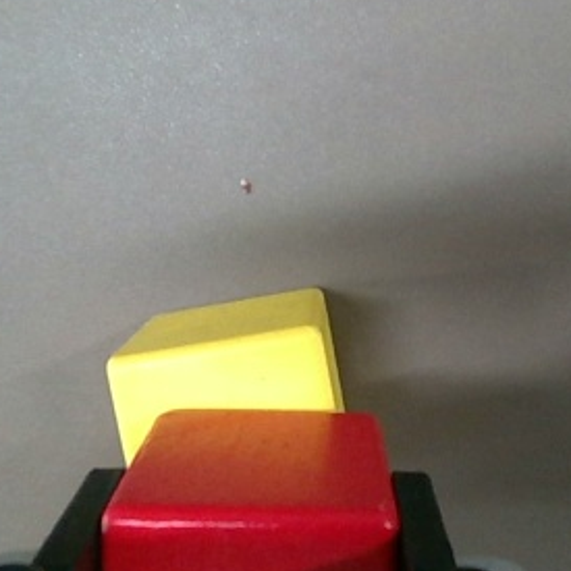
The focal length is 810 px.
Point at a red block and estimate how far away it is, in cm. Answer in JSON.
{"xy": [243, 536], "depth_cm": 12.8}
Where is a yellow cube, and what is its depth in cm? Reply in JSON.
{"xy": [223, 364], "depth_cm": 17.6}
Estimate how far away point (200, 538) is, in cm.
12.8
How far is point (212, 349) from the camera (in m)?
0.177
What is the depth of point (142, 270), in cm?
22.6
